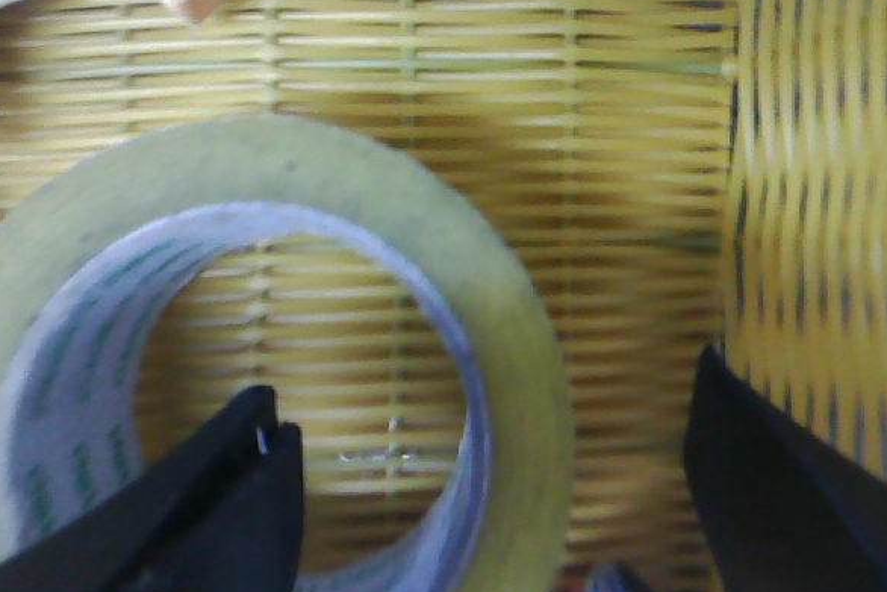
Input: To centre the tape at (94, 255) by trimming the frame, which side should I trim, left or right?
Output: right
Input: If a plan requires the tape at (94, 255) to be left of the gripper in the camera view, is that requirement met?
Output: yes
